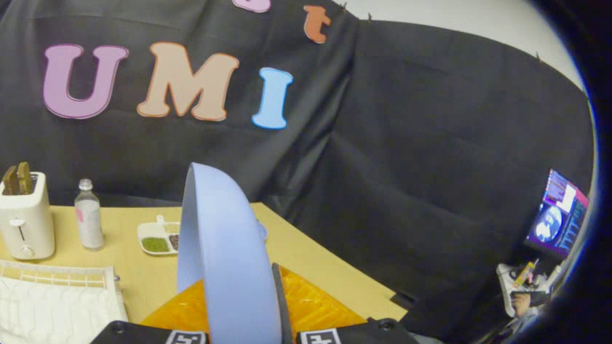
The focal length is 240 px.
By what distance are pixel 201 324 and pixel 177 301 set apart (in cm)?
2.4

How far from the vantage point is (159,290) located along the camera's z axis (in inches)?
14.21

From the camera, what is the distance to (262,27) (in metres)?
0.897

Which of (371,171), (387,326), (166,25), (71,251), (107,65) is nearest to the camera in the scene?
(387,326)

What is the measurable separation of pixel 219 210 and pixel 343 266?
0.650 metres

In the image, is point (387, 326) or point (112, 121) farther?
point (112, 121)

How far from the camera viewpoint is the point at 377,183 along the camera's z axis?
1.117 m

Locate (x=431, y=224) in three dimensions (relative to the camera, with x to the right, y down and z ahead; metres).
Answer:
(0.566, 0.253, 0.929)

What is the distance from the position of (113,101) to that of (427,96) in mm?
1317

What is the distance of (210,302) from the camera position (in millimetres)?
67

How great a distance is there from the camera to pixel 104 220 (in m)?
0.517

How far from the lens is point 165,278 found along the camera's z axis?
0.404 meters

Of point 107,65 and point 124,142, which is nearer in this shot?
point 107,65

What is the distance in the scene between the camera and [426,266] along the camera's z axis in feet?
2.959

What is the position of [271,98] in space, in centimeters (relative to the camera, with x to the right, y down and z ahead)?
(-15.0, -39.1, 104.7)

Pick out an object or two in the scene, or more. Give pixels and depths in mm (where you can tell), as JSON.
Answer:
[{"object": "small white divided dish", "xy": [159, 239], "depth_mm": 519}, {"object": "orange basket", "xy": [312, 305], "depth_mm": 92}, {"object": "wooden table", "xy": [134, 268], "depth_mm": 390}, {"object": "clear bottle", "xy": [89, 216]}, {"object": "light blue plate", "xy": [225, 268], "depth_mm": 80}, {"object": "white toaster", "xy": [23, 217]}]

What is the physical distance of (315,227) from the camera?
1.307m

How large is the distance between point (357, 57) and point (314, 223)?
113.2 centimetres
